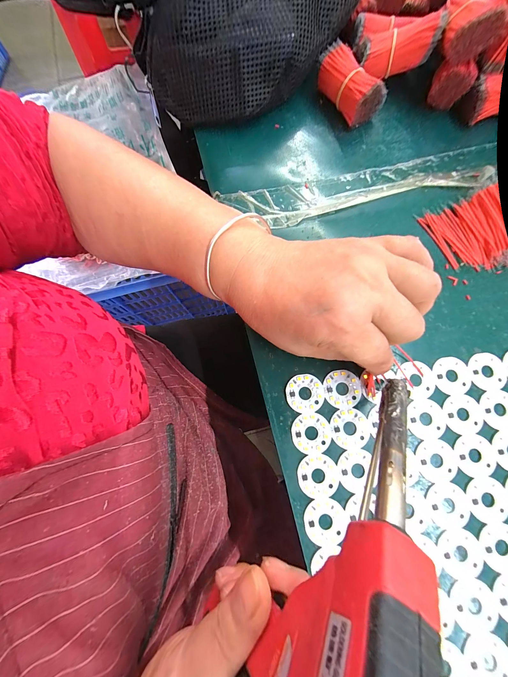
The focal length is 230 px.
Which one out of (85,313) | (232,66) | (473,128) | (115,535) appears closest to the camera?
(115,535)

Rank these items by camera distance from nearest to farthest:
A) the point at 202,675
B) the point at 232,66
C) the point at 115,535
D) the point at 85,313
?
1. the point at 202,675
2. the point at 115,535
3. the point at 85,313
4. the point at 232,66

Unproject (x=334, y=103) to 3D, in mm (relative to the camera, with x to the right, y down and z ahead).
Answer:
(87, -255, 254)

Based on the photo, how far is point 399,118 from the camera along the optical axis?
0.849 feet

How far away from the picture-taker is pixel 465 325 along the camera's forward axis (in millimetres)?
206

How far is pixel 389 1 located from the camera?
0.256 meters

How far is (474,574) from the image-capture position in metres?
0.166

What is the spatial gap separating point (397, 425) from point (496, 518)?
130mm

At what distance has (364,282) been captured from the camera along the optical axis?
0.129 metres

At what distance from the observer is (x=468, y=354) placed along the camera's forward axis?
20.0 centimetres

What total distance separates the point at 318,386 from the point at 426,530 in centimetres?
12.6

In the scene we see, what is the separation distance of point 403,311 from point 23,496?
21.3 centimetres

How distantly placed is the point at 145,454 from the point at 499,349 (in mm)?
300

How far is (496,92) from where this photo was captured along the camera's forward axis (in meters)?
0.232

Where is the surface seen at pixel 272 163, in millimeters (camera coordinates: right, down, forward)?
(19, -182, 243)

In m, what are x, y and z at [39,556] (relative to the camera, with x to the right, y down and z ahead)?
(-0.102, 0.104, 0.112)

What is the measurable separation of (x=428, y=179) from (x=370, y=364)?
0.221 meters

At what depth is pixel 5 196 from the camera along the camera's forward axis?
5.98 inches

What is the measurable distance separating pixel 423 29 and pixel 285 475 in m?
0.422

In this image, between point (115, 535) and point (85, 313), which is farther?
point (85, 313)

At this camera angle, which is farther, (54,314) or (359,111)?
(359,111)

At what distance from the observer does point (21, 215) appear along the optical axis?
165mm

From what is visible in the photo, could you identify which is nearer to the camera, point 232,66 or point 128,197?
point 128,197
